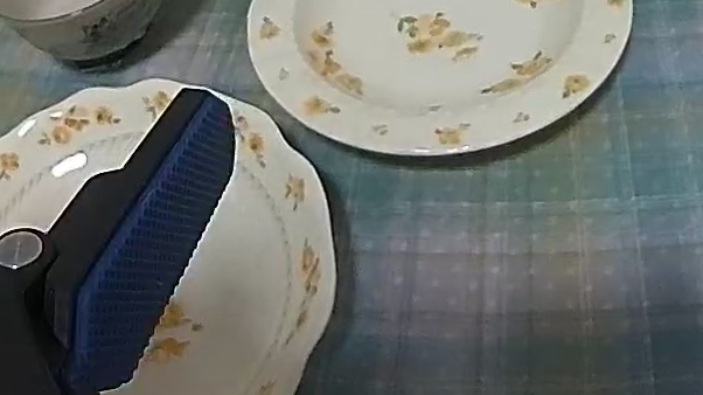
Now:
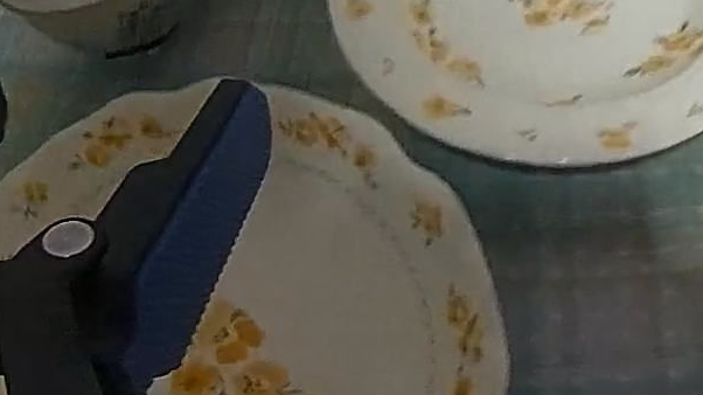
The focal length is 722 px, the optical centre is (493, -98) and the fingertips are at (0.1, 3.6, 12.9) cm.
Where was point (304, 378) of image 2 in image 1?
[194, 311]
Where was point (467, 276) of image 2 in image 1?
[316, 232]
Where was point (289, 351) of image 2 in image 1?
[186, 292]
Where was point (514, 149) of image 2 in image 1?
[369, 140]
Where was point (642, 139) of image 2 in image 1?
[471, 138]
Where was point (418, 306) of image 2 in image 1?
[282, 255]
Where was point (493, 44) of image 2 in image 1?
[378, 65]
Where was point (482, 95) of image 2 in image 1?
[356, 100]
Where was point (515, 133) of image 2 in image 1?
[371, 128]
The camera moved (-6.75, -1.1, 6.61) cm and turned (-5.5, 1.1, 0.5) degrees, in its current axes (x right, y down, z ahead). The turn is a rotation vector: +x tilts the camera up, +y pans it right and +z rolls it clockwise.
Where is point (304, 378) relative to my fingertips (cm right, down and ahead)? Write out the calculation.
Match in image 1: (194, 311)
Lens distortion: noticeable, but triangulation still works here
Corrected for the turn = (194, 311) rotated by (5.5, -1.1, -0.5) degrees = (196, 229)
Shift in y = 229 - 378 = -149 px
Pixels from centre = 229 - (-98) = 327 px
Depth = (focal length × move down - pixels from centre × move ahead) / shift = (722 × (-1.1) - 327 × 6.61) / (-149) = (-794.2 - 2161.47) / (-149) = -2955.67 / (-149) = 19.8 cm
Right of the camera ≈ -6.4 cm
Down from the camera ≈ 16.0 cm
From the fingertips = (right, down, depth) - fingertips = (-6.4, 16.0, 19.8) - (0.1, 3.6, 12.9) = (-6.5, 12.4, 6.9) cm
Would closing now pinch that exact spot? no
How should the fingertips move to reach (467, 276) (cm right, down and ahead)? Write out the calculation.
Match in image 1: (316, 232)
Lens distortion: too large to triangulate
Depth by eye ≈ 20.9 cm
Right of the camera ≈ -0.8 cm
Down from the camera ≈ 12.0 cm
From the fingertips = (right, down, depth) - fingertips = (-0.8, 12.0, 20.9) - (0.1, 3.6, 12.9) = (-0.9, 8.4, 8.0) cm
Would closing now pinch that exact spot? no
